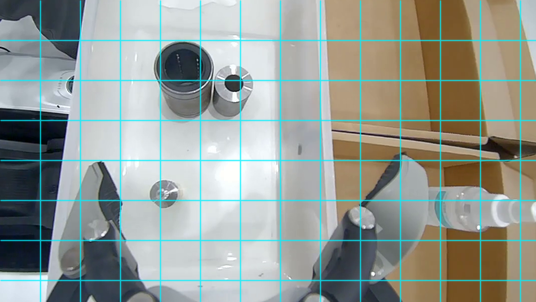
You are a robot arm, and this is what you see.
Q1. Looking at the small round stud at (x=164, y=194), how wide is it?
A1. roughly 2.5 cm

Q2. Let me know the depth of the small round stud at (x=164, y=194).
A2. Its depth is about 21.1 cm.

